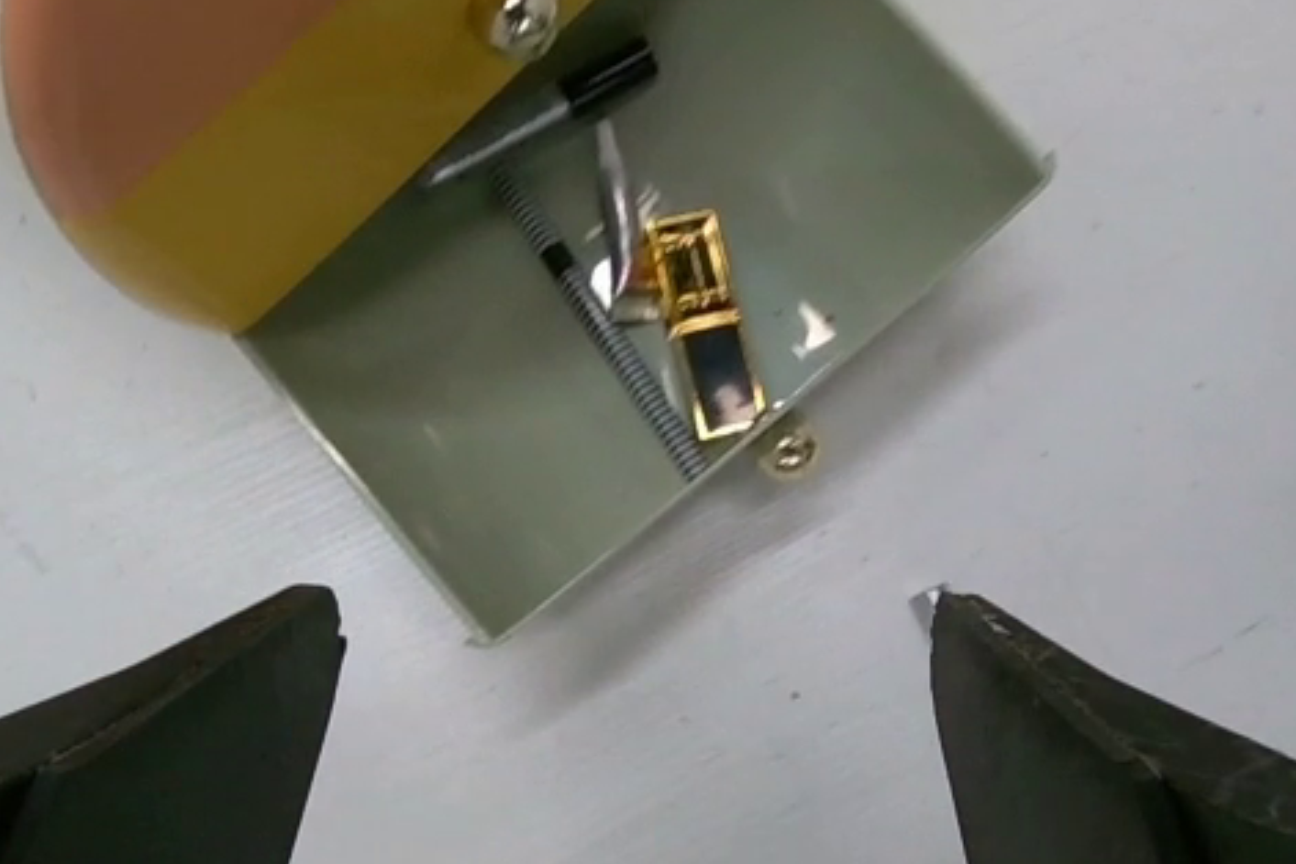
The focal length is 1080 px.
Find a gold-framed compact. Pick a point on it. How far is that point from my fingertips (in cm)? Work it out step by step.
Where the fingertips would meet: pixel (628, 617), depth ≈ 14.9 cm
Gold-framed compact: pixel (703, 320), depth ≈ 35.6 cm
Forward = object depth − fingertip depth = 35.6 − 14.9 = 20.7 cm
Right of the fingertips ≈ 1.7 cm
Down from the fingertips ≈ -7.4 cm
Straight-line distance = √(forward² + right² + down²) = √(20.7² + 1.7² + (-7.4)²) = 22.0 cm
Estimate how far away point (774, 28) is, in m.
0.350
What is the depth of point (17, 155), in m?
0.202
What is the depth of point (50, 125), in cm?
19.6
